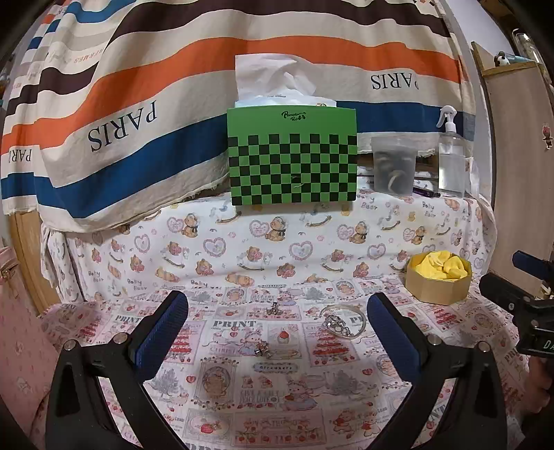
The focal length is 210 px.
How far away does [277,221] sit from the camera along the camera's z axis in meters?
0.307

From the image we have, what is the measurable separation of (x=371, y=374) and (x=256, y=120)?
31.4 cm

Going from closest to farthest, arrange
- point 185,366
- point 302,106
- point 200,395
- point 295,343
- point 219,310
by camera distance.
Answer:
point 200,395 → point 185,366 → point 295,343 → point 302,106 → point 219,310

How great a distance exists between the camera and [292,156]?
26.0 centimetres

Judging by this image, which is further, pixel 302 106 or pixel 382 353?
pixel 302 106

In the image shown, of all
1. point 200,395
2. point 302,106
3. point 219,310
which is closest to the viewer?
point 200,395

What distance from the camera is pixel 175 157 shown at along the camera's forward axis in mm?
275

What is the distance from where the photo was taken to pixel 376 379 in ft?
0.493

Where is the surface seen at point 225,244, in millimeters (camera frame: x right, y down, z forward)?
(-75, 20, 313)

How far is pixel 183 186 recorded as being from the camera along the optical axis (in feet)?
0.999

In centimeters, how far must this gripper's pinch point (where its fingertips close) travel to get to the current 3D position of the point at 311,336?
13.4

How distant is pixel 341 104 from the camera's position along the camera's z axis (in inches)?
13.31

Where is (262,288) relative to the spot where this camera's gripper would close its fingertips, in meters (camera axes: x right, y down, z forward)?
(-0.021, 0.056, 0.196)

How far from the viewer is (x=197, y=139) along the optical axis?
0.285m

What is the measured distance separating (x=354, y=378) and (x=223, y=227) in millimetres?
258

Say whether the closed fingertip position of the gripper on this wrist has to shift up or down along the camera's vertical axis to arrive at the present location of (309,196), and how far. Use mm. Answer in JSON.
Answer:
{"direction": "up", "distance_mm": 82}

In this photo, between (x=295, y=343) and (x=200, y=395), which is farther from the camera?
(x=295, y=343)

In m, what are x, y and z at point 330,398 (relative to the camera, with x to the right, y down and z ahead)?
(0.048, 0.146, 0.139)

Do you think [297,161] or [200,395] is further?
[297,161]

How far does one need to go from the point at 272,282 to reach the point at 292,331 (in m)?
0.118

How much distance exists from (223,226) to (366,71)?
0.416 meters

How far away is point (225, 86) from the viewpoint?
0.272 metres

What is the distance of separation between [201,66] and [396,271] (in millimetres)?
480

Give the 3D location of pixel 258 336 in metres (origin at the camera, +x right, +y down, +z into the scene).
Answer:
(-0.020, 0.122, 0.224)

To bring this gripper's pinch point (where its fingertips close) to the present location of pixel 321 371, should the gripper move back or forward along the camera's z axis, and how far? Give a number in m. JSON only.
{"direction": "forward", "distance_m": 0.042}

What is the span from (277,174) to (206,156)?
12.5 centimetres

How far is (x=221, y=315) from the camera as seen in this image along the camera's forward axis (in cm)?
26.1
